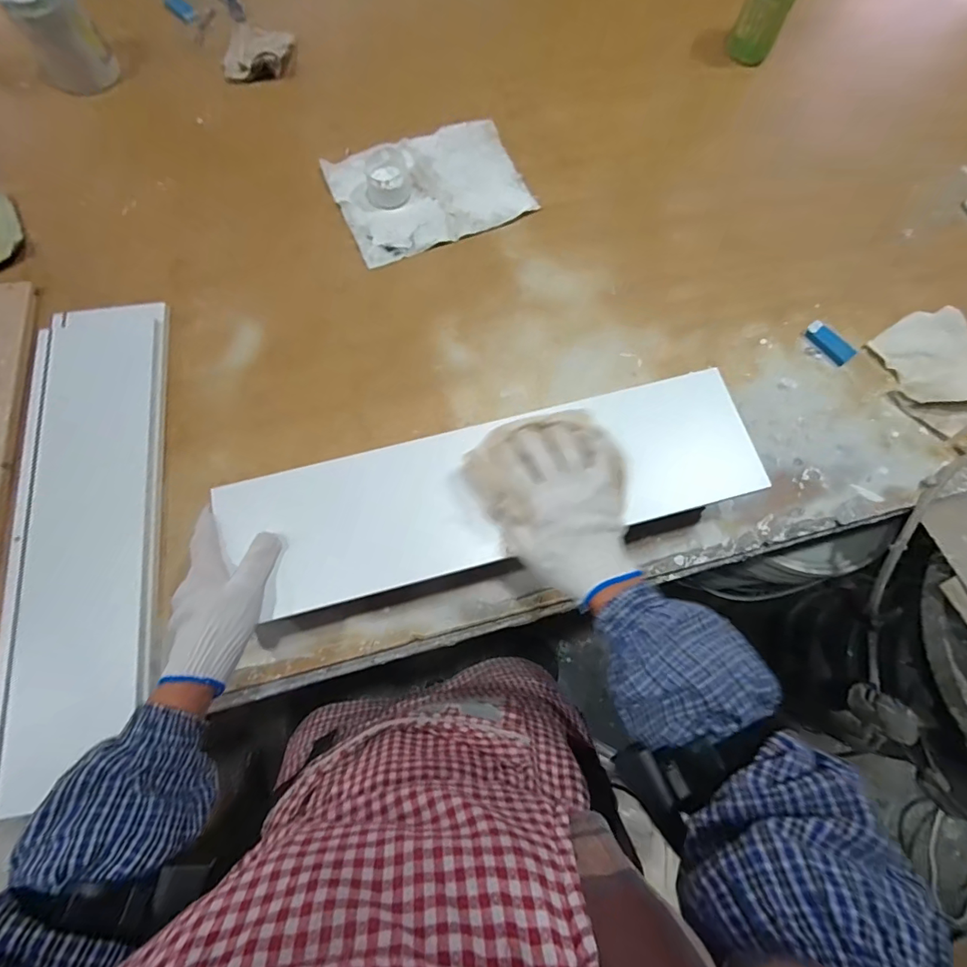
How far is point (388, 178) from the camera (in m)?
0.672
